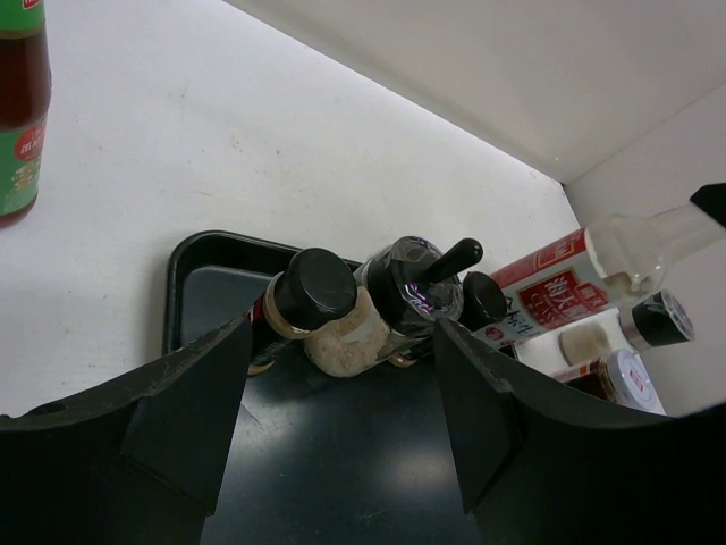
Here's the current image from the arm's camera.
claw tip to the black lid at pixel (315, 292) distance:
74 millimetres
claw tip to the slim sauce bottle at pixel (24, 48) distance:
166 millimetres
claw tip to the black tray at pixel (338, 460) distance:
188 millimetres
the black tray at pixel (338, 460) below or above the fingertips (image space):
below
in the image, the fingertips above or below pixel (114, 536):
above
